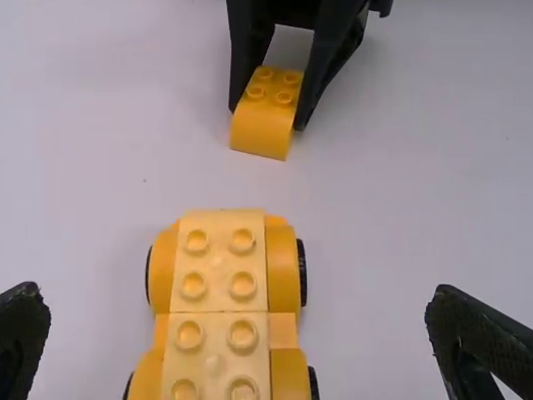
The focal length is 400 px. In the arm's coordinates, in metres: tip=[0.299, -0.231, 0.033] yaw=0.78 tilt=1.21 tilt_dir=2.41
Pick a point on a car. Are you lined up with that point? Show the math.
Car: at (218, 266)
Spot straight below the gripper: (250, 351)
Gap right in the picture ≈ -0.011 m
Gap up in the picture ≈ 0.028 m
Picture right, in the arm's axes = (cos(yaw), sin(yaw)) = (cos(0.78), sin(0.78)) = (0.711, 0.703)
Picture up, in the arm's axes = (-sin(yaw), cos(yaw)) = (-0.703, 0.711)
Move = gap right × picture right + gap up × picture up = -0.011 × (0.711, 0.703) + 0.028 × (-0.703, 0.711) = (-0.028, 0.012) m
Goal = tip + move = (0.299, -0.231) + (-0.028, 0.012) = (0.271, -0.219) m
Length of the move = √((-0.028)² + 0.012²) = 0.030 m
Lined up (within 0.02 m)? 0.030 ≥ 0.02, so no
